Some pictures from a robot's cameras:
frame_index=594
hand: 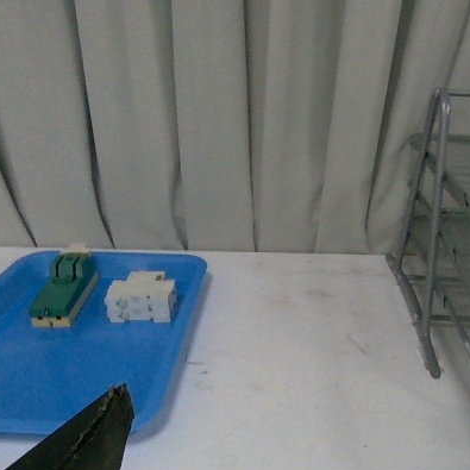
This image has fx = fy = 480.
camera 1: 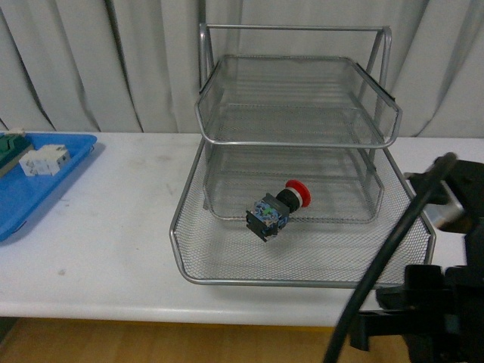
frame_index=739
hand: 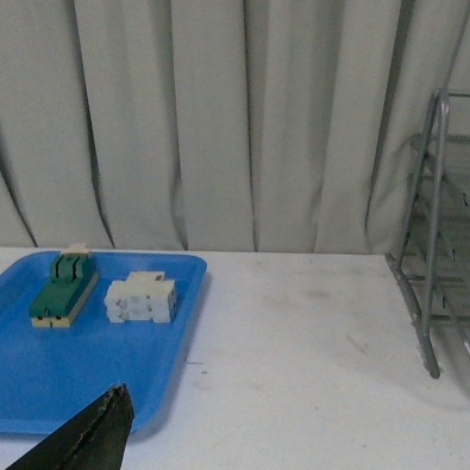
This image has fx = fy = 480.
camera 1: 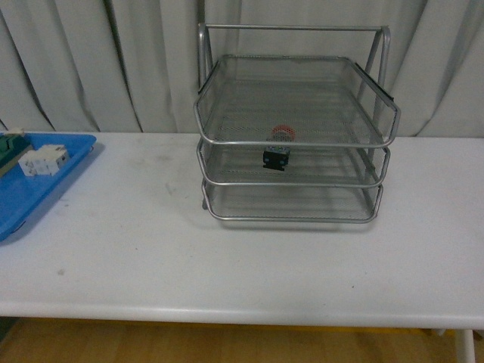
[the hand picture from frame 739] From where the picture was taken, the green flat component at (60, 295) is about 23 inches away.
